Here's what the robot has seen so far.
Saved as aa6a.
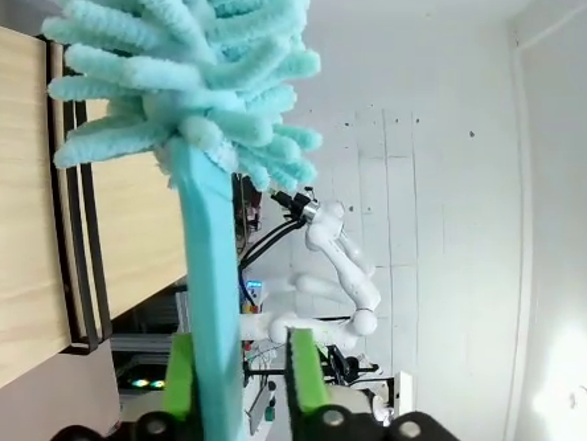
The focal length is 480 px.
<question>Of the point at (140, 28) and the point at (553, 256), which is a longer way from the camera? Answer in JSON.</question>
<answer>{"answer": "point at (553, 256)"}</answer>
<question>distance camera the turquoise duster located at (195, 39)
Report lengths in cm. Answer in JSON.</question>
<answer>{"answer_cm": 12}</answer>
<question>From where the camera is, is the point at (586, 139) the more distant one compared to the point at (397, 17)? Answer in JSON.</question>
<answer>{"answer": false}</answer>
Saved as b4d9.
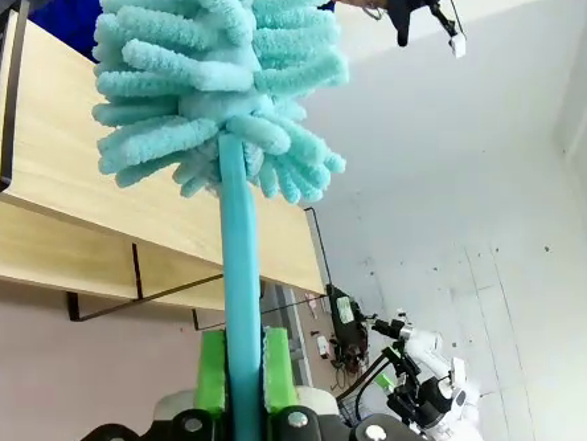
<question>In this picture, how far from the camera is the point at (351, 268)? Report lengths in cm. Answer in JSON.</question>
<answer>{"answer_cm": 388}</answer>
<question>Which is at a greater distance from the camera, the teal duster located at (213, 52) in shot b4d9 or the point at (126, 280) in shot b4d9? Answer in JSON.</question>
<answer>{"answer": "point at (126, 280) in shot b4d9"}</answer>
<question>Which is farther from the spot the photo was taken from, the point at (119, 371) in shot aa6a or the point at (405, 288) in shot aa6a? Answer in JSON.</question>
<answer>{"answer": "point at (405, 288) in shot aa6a"}</answer>
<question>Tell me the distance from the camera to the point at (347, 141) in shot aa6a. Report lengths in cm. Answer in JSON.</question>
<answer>{"answer_cm": 335}</answer>
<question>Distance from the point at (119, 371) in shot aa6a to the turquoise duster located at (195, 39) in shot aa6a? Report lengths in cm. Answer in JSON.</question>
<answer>{"answer_cm": 240}</answer>
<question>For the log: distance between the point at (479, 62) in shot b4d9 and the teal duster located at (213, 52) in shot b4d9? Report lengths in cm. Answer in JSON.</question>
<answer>{"answer_cm": 272}</answer>
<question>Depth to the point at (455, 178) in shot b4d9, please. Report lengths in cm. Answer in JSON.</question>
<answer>{"answer_cm": 366}</answer>
